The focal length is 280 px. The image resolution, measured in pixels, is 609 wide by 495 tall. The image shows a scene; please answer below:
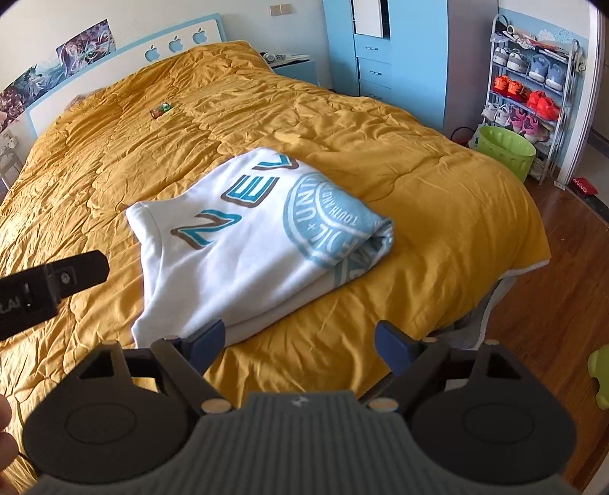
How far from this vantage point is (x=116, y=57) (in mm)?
1272

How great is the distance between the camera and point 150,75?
1271mm

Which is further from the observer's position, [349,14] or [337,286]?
[349,14]

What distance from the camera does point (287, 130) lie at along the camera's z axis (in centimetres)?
56.8

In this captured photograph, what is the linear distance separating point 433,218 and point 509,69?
1.520m

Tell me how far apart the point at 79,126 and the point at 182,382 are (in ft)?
5.922

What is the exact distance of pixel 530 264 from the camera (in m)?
0.349

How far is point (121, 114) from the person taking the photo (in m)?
1.233

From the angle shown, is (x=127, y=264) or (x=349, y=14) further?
(x=349, y=14)

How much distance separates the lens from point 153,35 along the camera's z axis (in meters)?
1.307

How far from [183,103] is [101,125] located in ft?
2.022

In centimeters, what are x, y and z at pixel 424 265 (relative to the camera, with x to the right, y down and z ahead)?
(12.6, 0.9, 26.9)

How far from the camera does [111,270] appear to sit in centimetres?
35.9

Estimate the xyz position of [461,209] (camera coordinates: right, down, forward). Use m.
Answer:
(0.196, -0.057, 0.303)

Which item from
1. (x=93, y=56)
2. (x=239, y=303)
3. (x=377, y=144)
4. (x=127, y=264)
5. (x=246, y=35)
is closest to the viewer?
(x=239, y=303)

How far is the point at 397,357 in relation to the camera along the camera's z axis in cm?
10.0

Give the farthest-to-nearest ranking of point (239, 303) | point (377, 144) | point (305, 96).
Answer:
point (305, 96)
point (377, 144)
point (239, 303)

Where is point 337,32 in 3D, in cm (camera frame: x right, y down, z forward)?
(28.4, -167.8, 164.8)

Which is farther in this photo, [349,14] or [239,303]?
[349,14]

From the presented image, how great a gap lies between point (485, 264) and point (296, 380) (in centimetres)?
24.9

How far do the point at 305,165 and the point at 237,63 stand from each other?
1.386m

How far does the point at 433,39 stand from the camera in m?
1.012

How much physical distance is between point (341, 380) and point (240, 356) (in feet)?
0.300
